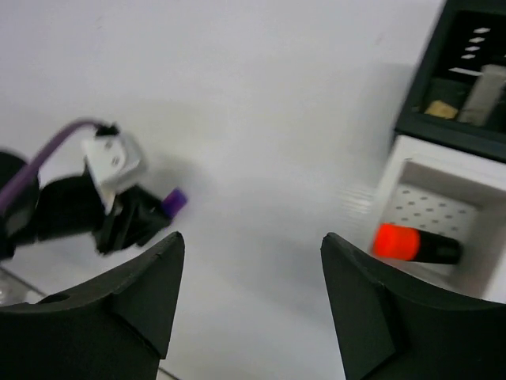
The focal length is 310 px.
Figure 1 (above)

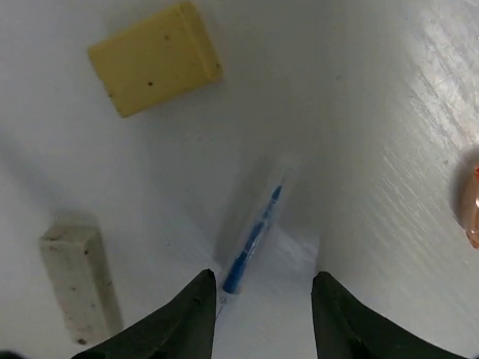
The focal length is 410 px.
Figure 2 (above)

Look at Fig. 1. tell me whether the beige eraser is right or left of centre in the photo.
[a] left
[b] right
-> [b] right
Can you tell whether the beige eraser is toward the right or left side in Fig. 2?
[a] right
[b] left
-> [b] left
